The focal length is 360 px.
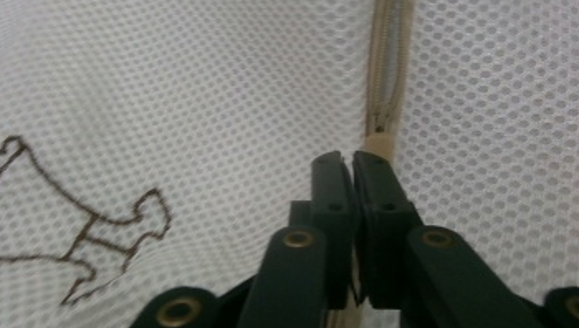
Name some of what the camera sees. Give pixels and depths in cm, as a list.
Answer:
- zipper (392, 60): 11.6 cm

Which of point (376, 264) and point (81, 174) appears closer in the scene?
point (376, 264)

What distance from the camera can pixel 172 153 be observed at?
131 mm

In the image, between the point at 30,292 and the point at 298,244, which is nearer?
the point at 298,244

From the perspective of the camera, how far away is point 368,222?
78 millimetres

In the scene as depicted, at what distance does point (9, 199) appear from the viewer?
0.420 ft

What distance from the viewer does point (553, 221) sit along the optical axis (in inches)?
3.66

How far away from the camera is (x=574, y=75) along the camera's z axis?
100 mm

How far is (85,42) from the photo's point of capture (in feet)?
0.53

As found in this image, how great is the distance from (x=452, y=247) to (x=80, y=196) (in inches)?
4.36

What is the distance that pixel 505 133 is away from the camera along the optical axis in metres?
0.10

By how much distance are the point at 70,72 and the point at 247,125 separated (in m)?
0.08

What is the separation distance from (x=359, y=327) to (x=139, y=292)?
0.06m

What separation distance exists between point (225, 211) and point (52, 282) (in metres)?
0.06

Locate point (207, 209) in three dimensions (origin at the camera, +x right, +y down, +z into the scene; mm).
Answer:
(-26, 15, 120)

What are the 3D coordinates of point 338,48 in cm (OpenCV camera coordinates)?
(1.6, -3.8, 11.8)

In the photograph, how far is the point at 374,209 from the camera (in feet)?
0.25
